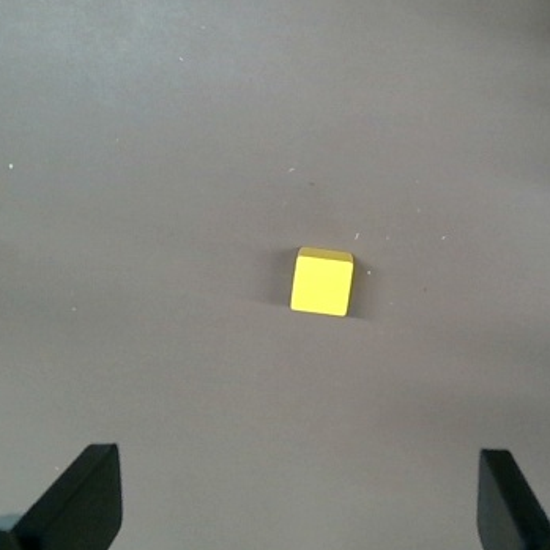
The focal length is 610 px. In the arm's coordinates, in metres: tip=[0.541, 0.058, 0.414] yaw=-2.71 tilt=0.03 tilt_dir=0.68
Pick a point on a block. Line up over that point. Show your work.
Block: at (322, 278)
Going straight down, the gripper lands at: (341, 255)
Offset right in the picture ≈ -0.017 m
Offset up in the picture ≈ -0.018 m
Picture right, in the arm's axes = (cos(yaw), sin(yaw)) = (cos(-2.71), sin(-2.71)) = (-0.908, -0.418)
Picture up, in the arm's axes = (-sin(yaw), cos(yaw)) = (0.418, -0.908)
Move = offset right × picture right + offset up × picture up = -0.017 × (-0.908, -0.418) + (-0.018) × (0.418, -0.908) = (0.008, 0.023) m
New position = tip + move = (0.541, 0.058) + (0.008, 0.023) = (0.549, 0.081) m
Length of the move = √(0.008² + 0.023²) = 0.024 m
Lined up to begin with (within 0.02 m)? 0.024 ≥ 0.02, so no
